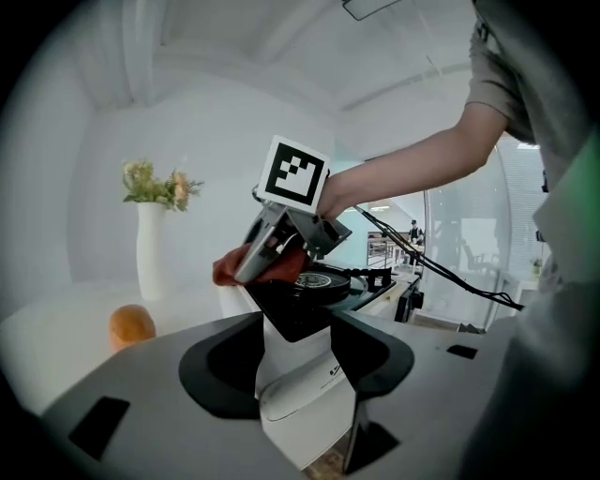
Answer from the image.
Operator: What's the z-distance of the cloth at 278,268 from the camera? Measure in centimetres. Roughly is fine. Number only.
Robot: 19
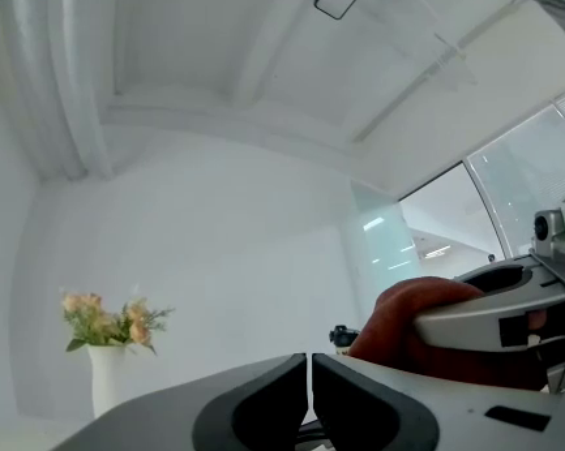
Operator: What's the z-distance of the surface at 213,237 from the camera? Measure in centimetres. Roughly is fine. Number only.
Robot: 113
